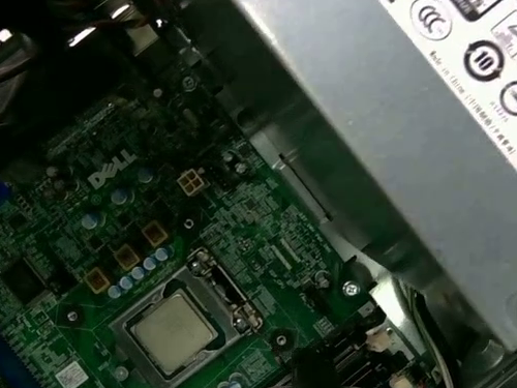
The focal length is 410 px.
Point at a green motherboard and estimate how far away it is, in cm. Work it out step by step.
Location: (150, 268)
Edges: (25, 363), (276, 175)
Size in pixels = sqrt((276 - 25)^2 + (363 - 175)^2) = 314 px
Real size ≈ 15.8 cm
Distance = focal length * real size / size in pixels = 410 * 15.8 / 314 = 20.6 cm
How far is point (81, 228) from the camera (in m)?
0.20
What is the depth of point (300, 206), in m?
0.21
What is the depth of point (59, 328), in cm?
20.4
